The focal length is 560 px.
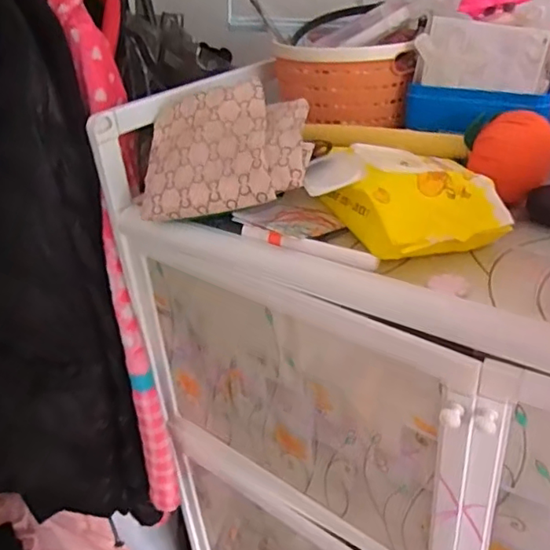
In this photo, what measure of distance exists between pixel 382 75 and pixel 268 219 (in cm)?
21.5

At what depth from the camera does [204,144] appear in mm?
490

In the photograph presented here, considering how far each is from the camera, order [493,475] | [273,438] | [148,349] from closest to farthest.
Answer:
[493,475] < [273,438] < [148,349]

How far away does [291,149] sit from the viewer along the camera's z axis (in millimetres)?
468

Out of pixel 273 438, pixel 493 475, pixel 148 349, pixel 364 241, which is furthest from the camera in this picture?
pixel 148 349

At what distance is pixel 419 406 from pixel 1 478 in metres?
0.54

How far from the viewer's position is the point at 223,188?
1.549 feet

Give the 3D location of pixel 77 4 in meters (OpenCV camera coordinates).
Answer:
(-0.190, -0.260, 0.531)

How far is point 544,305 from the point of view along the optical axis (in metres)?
0.37

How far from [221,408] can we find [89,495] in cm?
22.3

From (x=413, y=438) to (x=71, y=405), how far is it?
400 millimetres

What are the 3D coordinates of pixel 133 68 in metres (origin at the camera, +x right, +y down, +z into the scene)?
(-0.176, -0.256, 0.686)

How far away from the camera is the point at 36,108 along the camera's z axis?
1.722 ft

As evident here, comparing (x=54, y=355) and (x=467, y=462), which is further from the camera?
(x=54, y=355)

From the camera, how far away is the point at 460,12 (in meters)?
0.55

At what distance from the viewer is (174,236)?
52.2 cm

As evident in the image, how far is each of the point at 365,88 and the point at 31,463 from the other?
0.57 meters

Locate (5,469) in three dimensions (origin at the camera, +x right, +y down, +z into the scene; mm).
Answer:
(-322, 233, 673)

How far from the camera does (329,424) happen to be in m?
0.49

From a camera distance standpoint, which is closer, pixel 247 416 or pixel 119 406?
pixel 247 416

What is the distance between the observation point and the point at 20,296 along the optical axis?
611mm

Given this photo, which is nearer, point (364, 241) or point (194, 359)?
point (364, 241)

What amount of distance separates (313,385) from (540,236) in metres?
0.23
